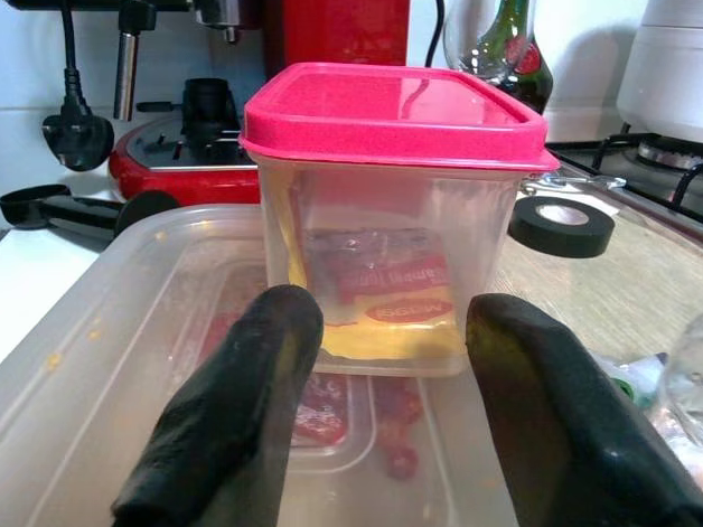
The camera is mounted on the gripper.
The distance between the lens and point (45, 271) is 27.4 cm.
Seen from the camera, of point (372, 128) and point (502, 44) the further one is point (502, 44).
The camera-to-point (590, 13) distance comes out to 54.3 cm.
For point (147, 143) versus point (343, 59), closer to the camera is point (343, 59).
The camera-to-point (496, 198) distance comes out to 11.7 cm.
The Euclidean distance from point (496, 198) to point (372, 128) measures 3.8 cm.
